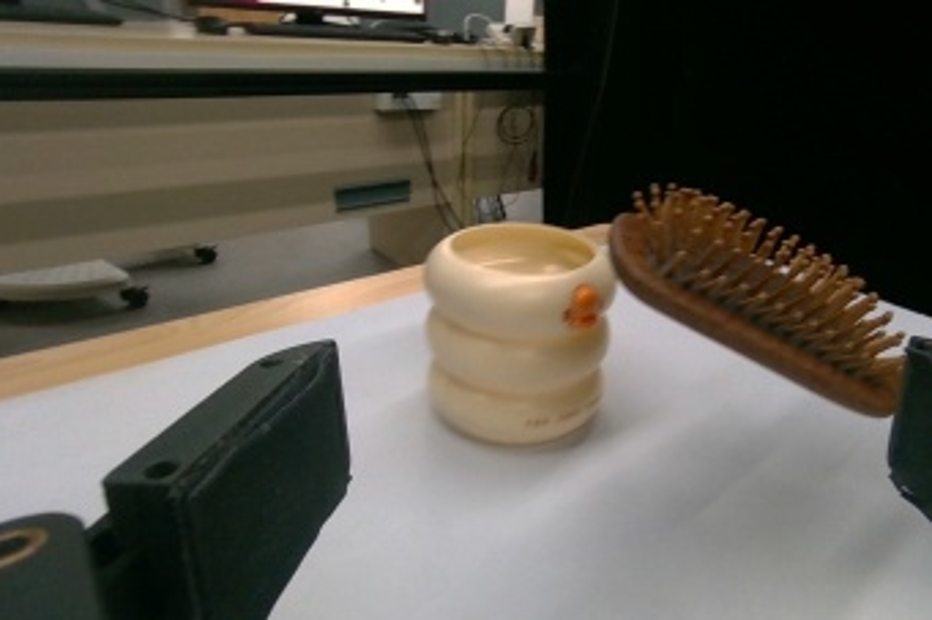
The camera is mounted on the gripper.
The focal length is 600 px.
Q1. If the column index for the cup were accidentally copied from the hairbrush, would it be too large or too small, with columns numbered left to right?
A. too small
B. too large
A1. B

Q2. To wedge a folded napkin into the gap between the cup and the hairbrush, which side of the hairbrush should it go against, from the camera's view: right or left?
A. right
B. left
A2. B

